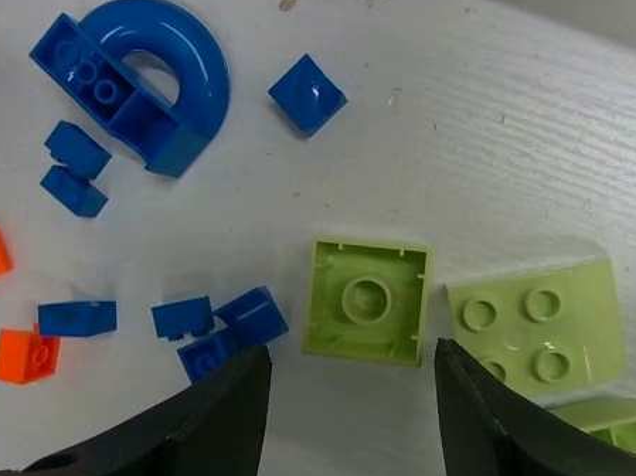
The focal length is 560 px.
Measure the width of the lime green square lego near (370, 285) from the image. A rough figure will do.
30 mm.
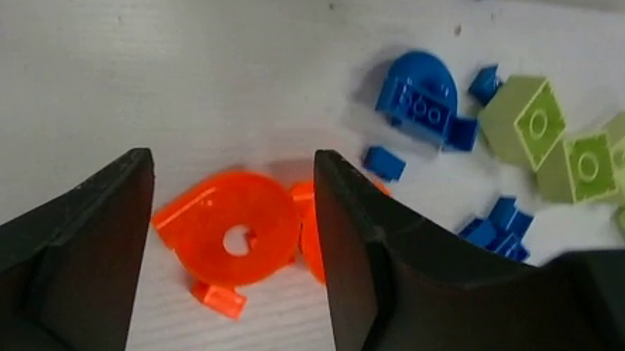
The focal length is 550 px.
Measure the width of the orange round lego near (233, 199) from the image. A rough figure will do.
48 mm.
